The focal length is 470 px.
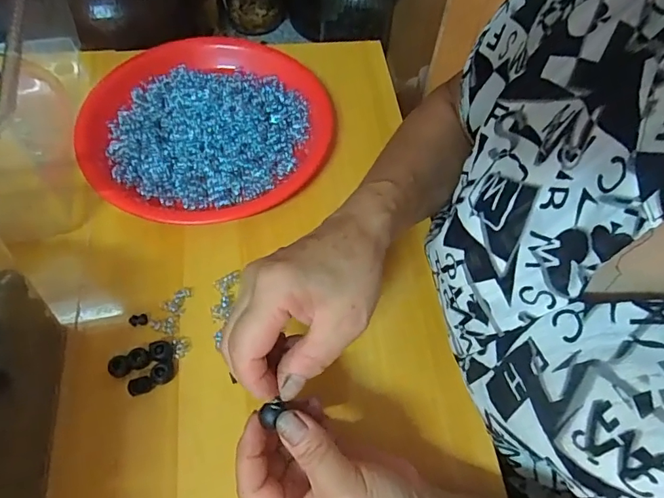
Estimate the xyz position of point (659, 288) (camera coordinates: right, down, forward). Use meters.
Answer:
(0.155, 0.019, 0.221)

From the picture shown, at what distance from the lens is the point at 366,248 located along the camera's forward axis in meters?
0.260

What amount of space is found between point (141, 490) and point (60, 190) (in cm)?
26.0

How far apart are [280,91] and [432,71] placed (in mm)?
423

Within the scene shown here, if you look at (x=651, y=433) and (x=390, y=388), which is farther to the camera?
(x=390, y=388)

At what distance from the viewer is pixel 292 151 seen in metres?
0.441

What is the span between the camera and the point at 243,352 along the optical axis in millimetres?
235

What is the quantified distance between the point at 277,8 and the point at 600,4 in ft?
3.934

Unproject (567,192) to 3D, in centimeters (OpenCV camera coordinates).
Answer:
(11.8, -2.8, 23.3)

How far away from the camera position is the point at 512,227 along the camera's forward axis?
0.813ft

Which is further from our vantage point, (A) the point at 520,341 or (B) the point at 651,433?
(A) the point at 520,341

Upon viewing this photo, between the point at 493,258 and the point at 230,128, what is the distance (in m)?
0.281

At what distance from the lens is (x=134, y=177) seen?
1.340ft

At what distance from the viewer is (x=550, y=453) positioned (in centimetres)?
24.5

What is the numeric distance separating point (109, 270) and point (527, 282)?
32.0cm

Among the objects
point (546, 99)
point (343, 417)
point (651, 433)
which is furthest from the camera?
point (343, 417)

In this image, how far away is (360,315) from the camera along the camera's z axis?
0.250 m

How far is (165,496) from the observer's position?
315mm

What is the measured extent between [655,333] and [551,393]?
0.182ft

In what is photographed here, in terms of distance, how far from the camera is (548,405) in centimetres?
23.8

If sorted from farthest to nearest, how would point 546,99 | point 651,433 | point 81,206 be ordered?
point 81,206 → point 546,99 → point 651,433

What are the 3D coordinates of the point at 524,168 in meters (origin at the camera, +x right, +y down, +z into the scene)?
(0.100, -0.042, 0.243)

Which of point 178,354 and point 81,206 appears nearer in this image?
point 178,354
